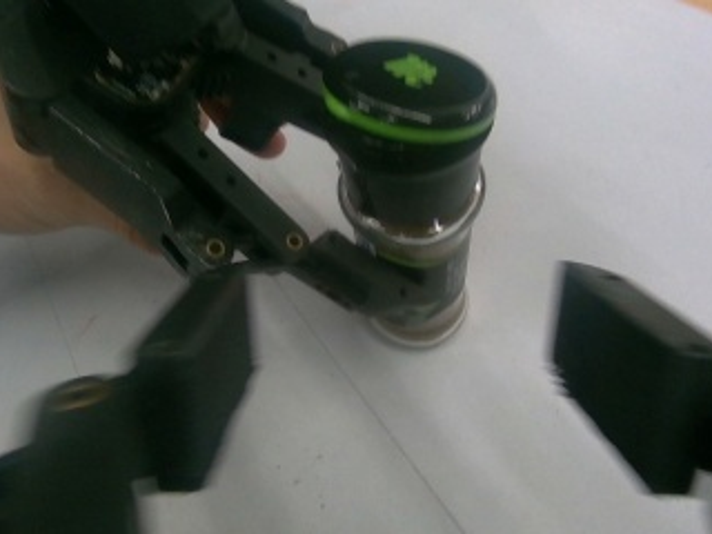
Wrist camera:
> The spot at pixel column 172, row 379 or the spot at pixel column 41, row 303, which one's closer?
spot at pixel column 172, row 379
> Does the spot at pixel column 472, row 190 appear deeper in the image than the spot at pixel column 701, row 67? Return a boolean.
False
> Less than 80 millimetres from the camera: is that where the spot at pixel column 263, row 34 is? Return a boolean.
False
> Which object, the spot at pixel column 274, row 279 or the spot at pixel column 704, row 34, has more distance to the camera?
spot at pixel column 704, row 34
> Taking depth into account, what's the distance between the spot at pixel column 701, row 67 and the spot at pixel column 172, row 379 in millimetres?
312
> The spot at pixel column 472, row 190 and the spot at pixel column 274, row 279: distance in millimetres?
116
